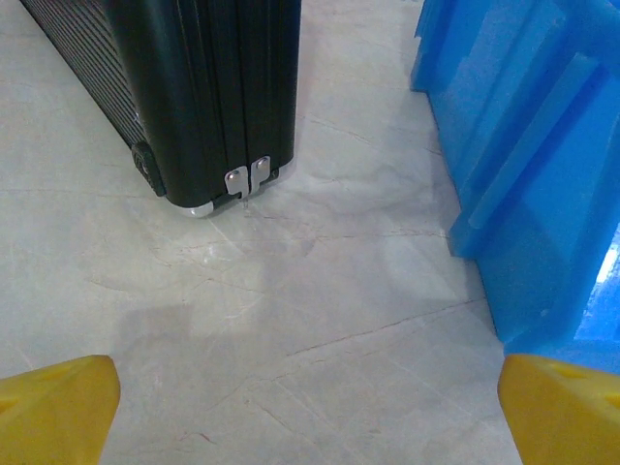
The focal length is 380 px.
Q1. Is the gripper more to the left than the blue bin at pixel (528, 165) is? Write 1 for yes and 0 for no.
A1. 1

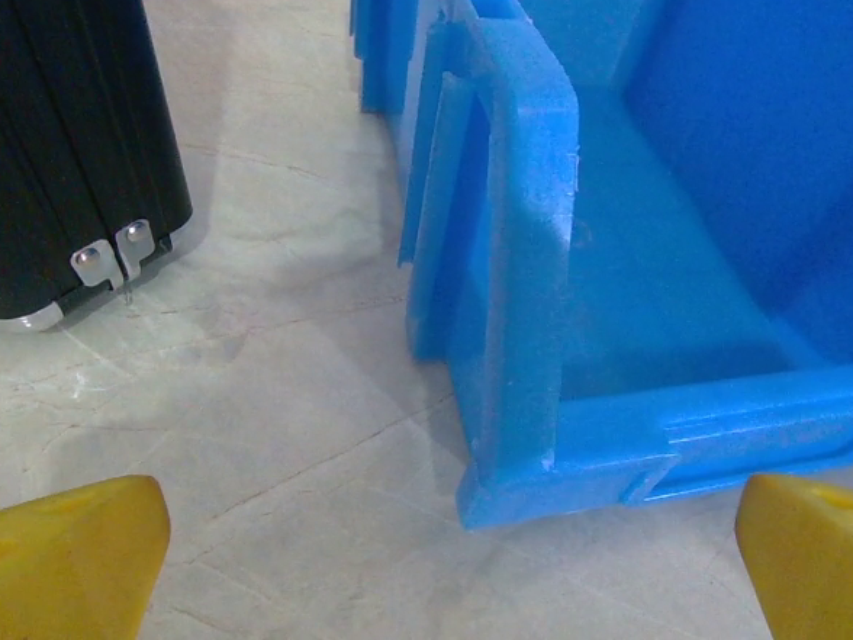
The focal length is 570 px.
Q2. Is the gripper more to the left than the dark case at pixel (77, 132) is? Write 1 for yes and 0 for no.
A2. 0

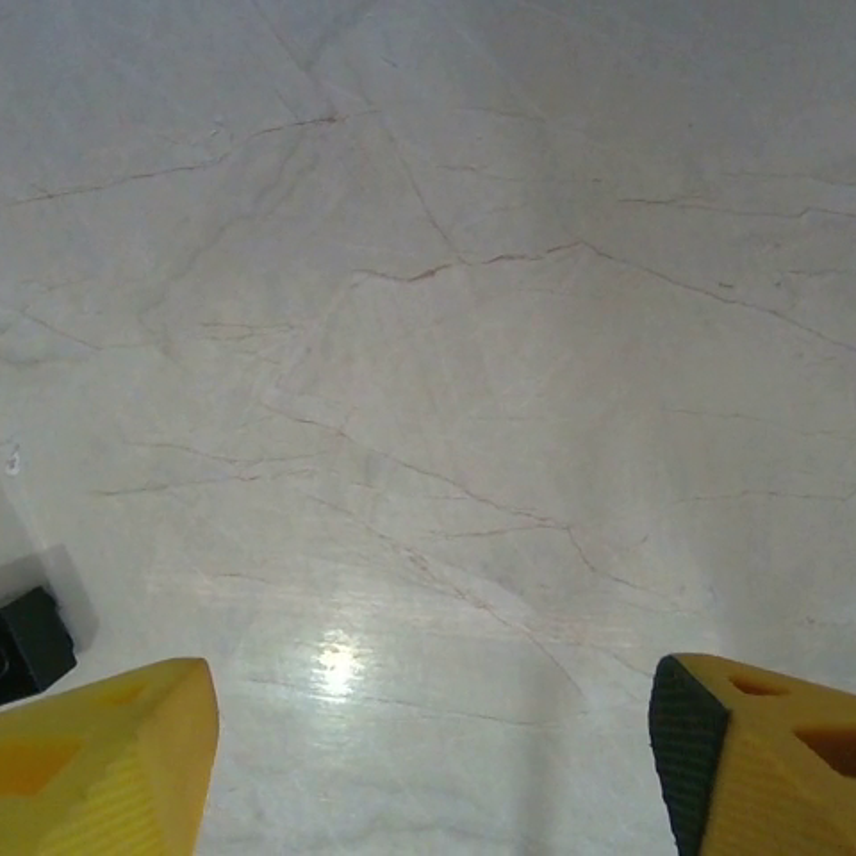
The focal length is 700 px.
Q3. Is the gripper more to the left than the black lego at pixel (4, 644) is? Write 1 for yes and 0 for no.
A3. 0

